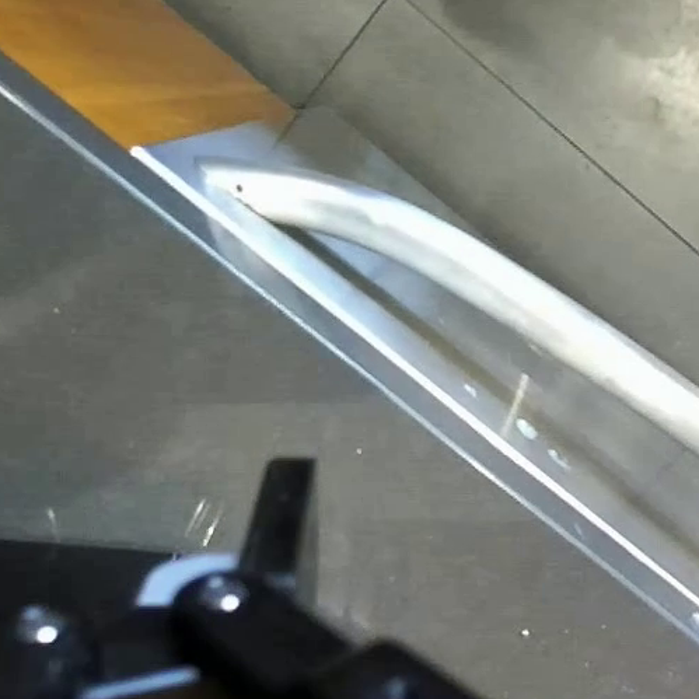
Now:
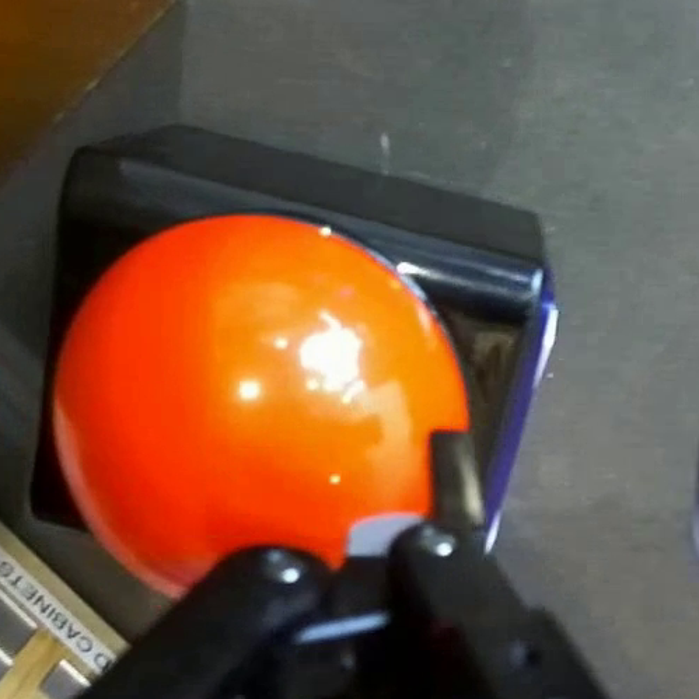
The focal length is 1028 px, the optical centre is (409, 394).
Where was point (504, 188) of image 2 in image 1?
[156, 533]
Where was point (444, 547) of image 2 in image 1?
on the gripper
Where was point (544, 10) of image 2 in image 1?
[150, 402]
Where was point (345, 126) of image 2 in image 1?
[17, 507]
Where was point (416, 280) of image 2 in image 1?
hidden
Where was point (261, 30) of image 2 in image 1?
out of view
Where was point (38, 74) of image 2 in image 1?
out of view
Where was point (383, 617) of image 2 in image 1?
on the gripper
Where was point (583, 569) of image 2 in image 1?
out of view
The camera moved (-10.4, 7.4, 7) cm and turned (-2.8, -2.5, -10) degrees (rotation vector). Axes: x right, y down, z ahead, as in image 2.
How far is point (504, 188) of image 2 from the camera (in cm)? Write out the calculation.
Same point in image 1: (156, 533)
Lens distortion: small
Without the rotation = (156, 533) rotated by (2.8, 2.5, 10) degrees = (188, 440)
Shift in x = 188 − 504 = -316 px
Pixels from centre = 188 − 409 = -221 px
Depth = (focal length × move right − pixels from centre × move ahead) ÷ shift = (1028 × (-10.4) − (-221) × 7) ÷ (-316) = (-10691.2 − (-1547)) ÷ (-316) = -9144.2 ÷ (-316) = 28.9 cm
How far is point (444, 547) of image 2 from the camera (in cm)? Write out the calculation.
Same point in image 1: it moves with the camera, so can't triangulate
Depth ≈ 12.5 cm
